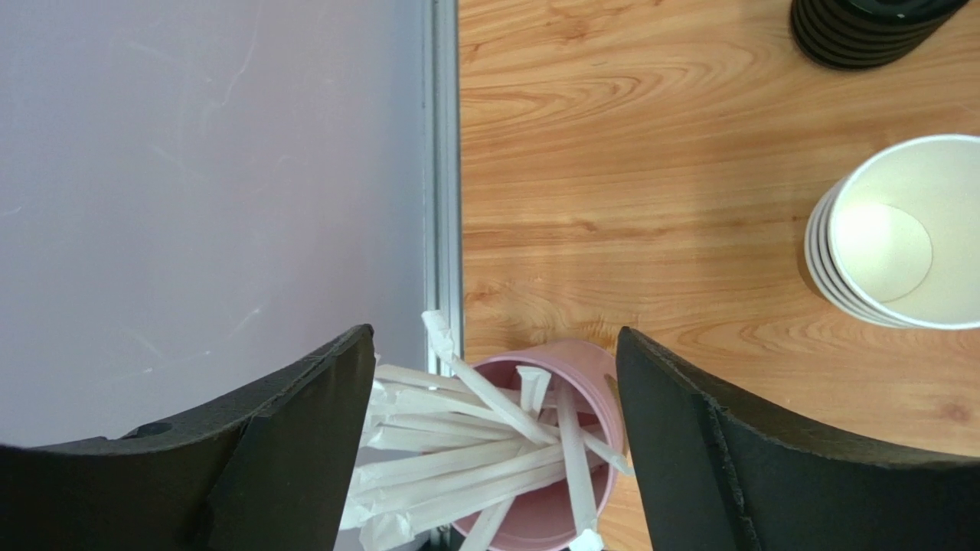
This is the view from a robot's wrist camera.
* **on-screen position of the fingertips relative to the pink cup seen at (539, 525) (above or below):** Above.
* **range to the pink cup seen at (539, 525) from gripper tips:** 17.0 cm.
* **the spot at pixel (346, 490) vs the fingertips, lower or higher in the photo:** Lower.
